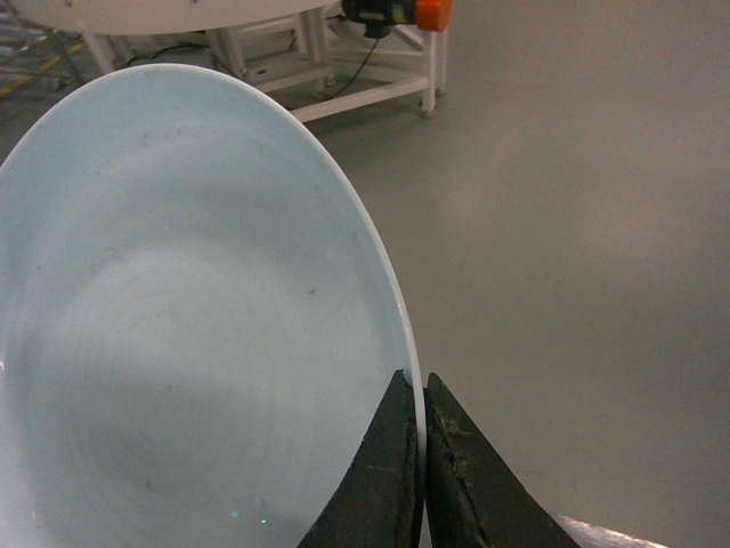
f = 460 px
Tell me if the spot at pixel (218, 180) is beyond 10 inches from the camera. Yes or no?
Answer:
no
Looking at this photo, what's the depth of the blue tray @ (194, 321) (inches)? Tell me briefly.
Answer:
5.3 inches from the camera.
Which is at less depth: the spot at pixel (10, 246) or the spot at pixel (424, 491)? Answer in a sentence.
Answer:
The spot at pixel (424, 491) sits closer.
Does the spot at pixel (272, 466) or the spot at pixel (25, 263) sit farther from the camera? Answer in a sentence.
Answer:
The spot at pixel (25, 263) sits farther back.
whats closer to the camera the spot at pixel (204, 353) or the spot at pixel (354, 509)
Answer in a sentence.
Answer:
Pretty sure it's the spot at pixel (354, 509).
